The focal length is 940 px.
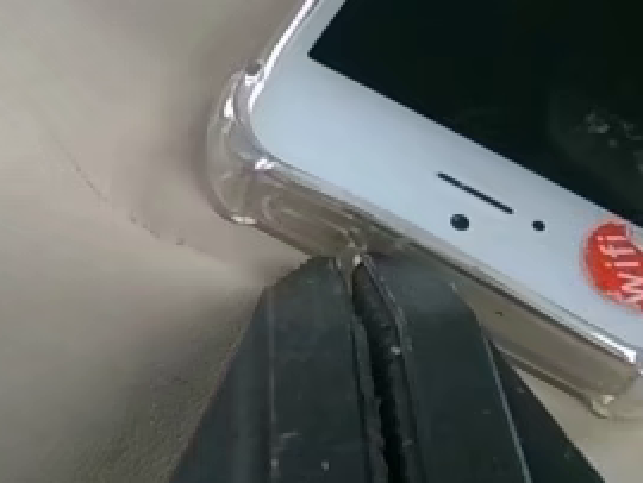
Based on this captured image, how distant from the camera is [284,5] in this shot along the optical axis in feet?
0.411

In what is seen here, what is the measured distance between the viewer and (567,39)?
0.119 meters

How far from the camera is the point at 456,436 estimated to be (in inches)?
2.56

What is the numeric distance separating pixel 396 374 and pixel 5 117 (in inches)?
2.41

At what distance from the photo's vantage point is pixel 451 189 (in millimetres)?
105

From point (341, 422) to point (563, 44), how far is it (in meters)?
0.070

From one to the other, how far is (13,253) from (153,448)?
0.087 ft

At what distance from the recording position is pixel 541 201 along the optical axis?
0.107 m

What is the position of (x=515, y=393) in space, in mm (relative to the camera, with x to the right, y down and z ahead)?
(15, 12, 72)

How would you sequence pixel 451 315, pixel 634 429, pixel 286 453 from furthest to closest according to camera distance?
pixel 634 429 → pixel 451 315 → pixel 286 453

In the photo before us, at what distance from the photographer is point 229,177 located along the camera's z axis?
0.104m

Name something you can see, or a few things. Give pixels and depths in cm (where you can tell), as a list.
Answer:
- clear plastic phone case [239, 170]
- red sticker [632, 265]: 10.5 cm

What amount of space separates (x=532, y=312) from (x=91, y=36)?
63mm

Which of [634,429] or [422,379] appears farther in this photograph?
[634,429]

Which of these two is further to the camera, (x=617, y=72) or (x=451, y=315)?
(x=617, y=72)

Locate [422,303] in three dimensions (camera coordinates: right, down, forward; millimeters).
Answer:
(9, 6, 89)

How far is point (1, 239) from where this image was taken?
0.329ft

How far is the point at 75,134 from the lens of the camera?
0.109 meters
